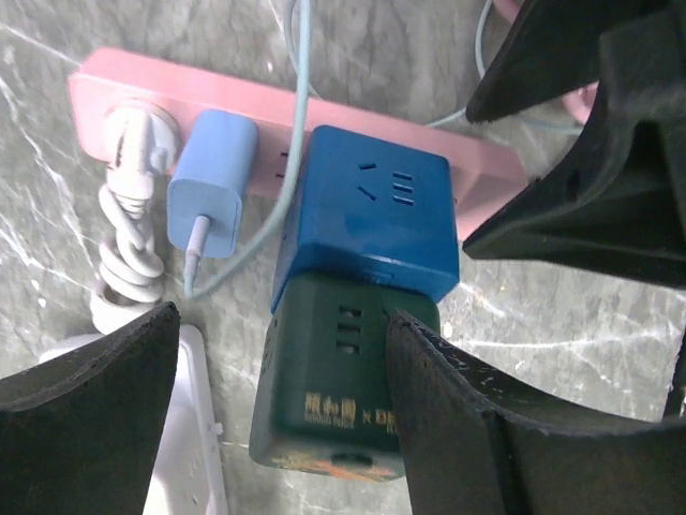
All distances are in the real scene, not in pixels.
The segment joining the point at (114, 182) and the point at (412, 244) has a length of 0.12m.
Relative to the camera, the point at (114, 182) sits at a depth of 0.18m.
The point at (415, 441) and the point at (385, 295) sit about 0.06m from each other.
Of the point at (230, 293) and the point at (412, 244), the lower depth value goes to the point at (412, 244).
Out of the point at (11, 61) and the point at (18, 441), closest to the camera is the point at (18, 441).
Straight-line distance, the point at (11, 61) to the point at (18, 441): 0.25m.
